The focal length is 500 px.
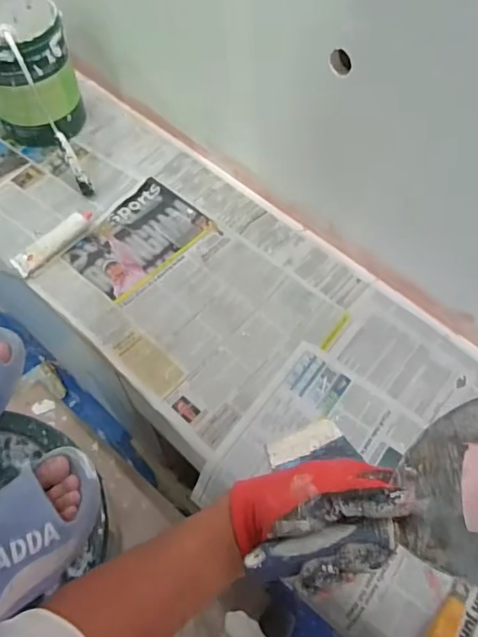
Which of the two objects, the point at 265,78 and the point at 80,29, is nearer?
the point at 265,78

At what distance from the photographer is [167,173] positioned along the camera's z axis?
0.967 m

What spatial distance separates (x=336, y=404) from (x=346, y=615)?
0.267m

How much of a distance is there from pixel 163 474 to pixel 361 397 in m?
0.928

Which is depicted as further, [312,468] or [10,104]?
[10,104]

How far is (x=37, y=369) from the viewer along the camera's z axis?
5.547 ft

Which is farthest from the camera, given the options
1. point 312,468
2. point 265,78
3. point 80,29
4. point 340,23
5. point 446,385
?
point 80,29

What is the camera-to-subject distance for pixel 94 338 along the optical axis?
30.69 inches

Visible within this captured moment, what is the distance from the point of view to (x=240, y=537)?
42.3 centimetres

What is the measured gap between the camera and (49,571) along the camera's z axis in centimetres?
55.5

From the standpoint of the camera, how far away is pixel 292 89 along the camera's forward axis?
682 mm

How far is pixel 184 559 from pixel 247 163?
2.151ft

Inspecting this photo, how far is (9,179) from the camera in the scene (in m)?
0.967

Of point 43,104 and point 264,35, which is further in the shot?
point 43,104

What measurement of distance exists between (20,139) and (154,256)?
1.380ft

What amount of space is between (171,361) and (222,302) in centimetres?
12.9

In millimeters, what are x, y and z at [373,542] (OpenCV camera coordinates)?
(100, 165, 372)

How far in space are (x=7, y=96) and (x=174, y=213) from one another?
369mm

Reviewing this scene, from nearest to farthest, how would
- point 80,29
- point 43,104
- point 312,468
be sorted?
point 312,468
point 43,104
point 80,29

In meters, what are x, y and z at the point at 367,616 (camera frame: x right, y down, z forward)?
(0.158, 0.364, 0.622)

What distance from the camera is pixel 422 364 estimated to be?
0.780 metres

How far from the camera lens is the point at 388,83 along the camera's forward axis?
616mm

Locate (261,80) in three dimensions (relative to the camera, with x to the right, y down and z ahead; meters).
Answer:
(0.033, -0.340, 0.696)
